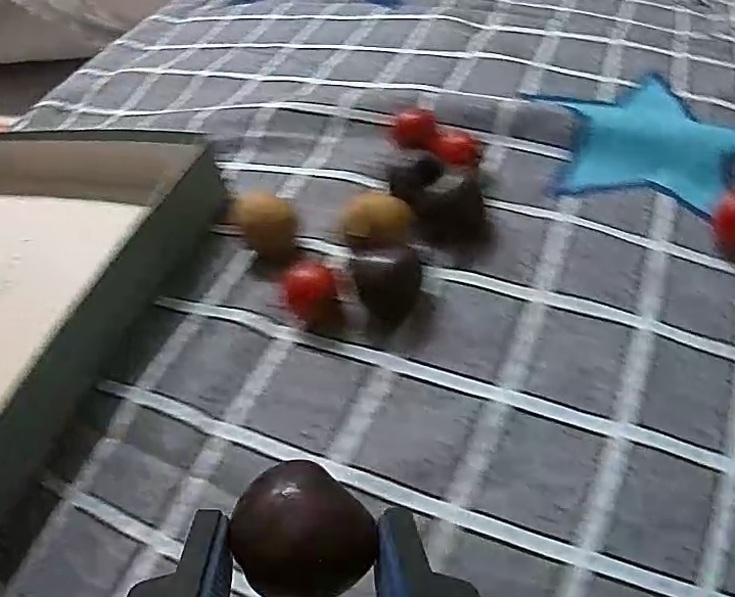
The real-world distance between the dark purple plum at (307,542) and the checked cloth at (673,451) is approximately 4.9 inches.
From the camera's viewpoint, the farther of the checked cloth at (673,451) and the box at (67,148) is the box.
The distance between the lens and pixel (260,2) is 17.6 inches.
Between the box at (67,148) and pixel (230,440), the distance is 7.8 inches.
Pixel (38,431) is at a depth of 7.5 inches.
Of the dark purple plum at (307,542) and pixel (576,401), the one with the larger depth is pixel (576,401).
